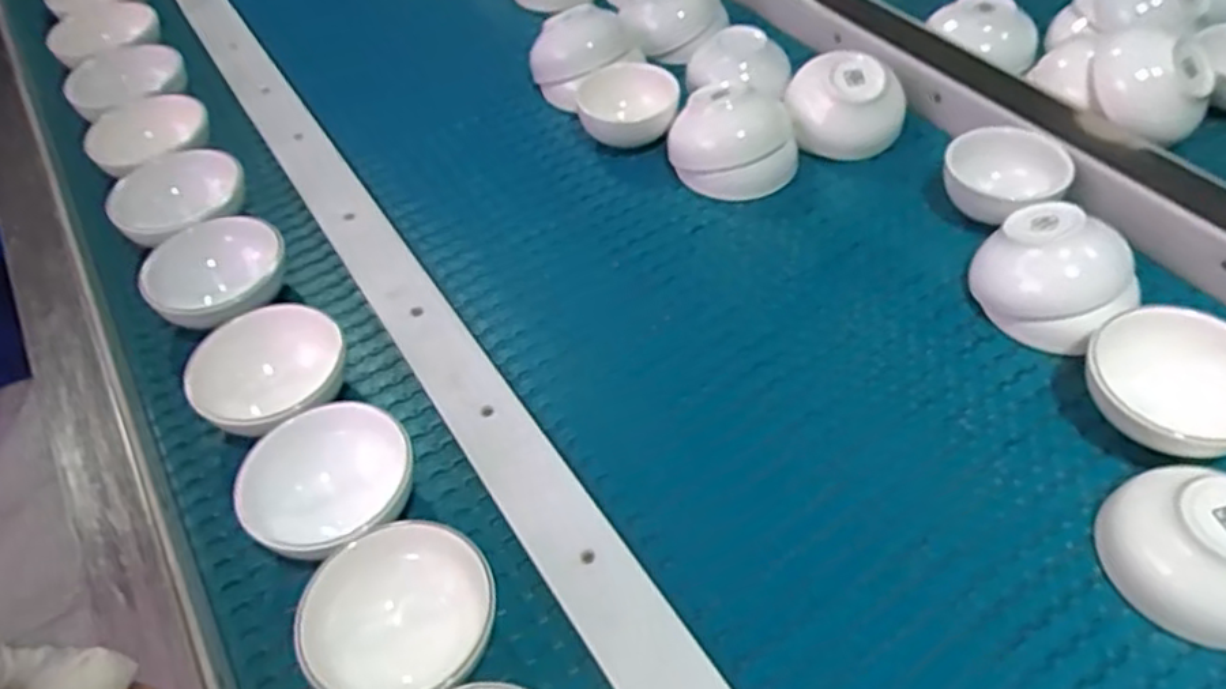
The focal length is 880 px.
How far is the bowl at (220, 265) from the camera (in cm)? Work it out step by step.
Endpoints: (145, 301), (283, 239)
True size ≈ 13.0 cm
Apparent size = √((283 − 145)² + (301 − 239)²) = 151 px
Distance = focal length × true size / apparent size = 880 × 13.0 / 151 = 75.8 cm
